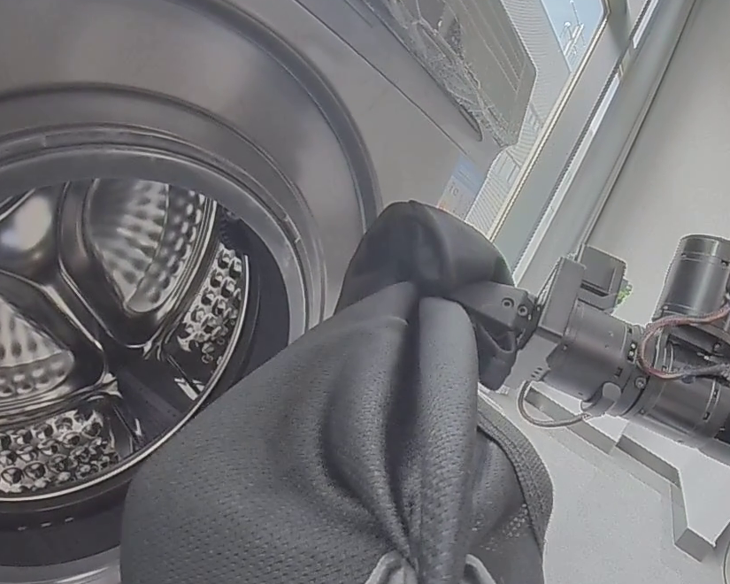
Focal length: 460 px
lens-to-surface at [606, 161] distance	1.91 metres.
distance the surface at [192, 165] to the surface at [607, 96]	2.20 metres.
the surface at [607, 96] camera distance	1.87 metres.
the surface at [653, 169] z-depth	1.98 metres.
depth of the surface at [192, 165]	0.23 metres.
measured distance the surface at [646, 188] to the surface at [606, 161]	0.30 metres.
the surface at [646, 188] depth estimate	2.00 metres.
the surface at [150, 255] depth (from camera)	0.57 metres.
